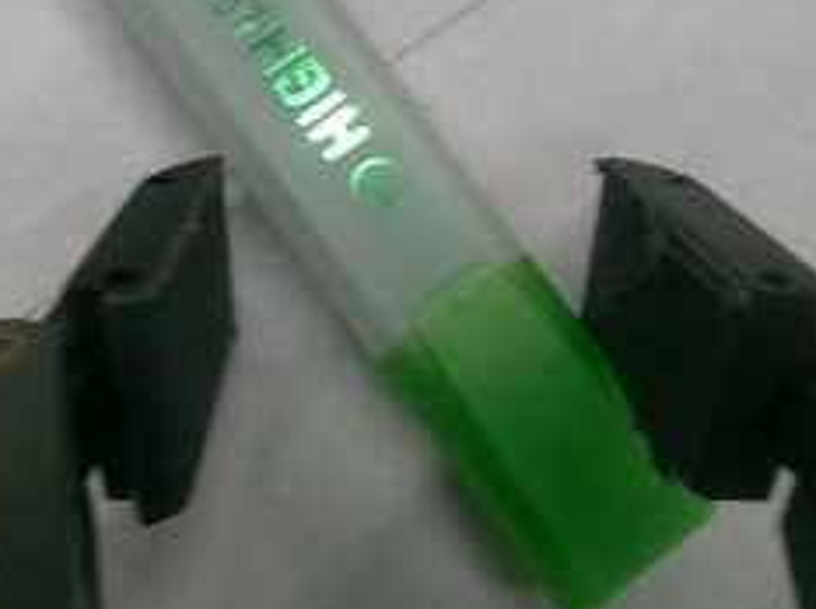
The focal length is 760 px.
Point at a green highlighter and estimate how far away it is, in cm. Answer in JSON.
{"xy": [450, 306], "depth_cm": 9.4}
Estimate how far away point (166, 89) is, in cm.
11.1
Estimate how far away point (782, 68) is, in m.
0.113
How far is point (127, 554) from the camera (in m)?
0.101
